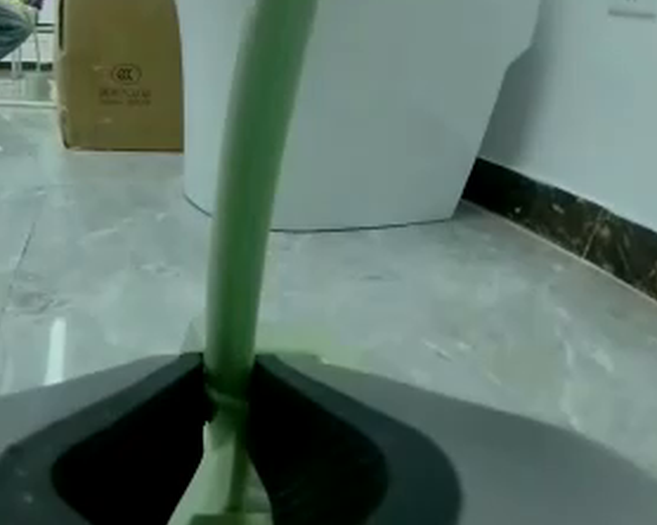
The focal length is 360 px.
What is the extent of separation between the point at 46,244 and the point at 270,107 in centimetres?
37.7

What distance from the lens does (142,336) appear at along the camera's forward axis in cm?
25.9

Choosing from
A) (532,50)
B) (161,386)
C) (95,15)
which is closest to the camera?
(161,386)

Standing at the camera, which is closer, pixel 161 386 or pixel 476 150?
pixel 161 386

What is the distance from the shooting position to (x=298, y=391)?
92mm

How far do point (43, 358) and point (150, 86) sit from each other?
0.62 m

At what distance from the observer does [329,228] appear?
0.52 metres

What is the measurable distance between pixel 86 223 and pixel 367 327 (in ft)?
1.14

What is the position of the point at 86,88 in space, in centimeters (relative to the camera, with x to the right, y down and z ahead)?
(-48.1, -34.7, 55.4)

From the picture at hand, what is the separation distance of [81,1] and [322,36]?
539mm

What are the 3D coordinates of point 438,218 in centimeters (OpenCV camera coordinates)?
(19.5, -7.2, 64.6)

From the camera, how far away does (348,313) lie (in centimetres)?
36.5

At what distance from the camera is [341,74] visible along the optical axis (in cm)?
38.8

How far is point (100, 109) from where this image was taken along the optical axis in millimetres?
590

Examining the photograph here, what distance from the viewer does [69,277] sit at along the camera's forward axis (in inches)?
11.19

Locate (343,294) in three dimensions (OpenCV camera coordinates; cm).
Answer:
(1.6, 3.4, 39.2)

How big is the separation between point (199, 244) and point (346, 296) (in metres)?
0.18

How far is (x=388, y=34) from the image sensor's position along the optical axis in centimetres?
38.4

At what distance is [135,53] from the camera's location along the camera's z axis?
0.57 m

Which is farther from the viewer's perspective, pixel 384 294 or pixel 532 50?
pixel 532 50

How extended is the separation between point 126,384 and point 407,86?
47.3 centimetres

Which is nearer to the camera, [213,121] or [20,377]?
[20,377]

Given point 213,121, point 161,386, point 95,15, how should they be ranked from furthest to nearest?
point 95,15, point 213,121, point 161,386
